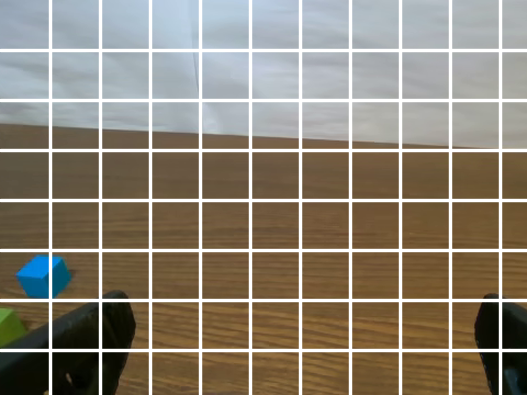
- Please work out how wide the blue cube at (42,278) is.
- It's about 4.1 centimetres across.
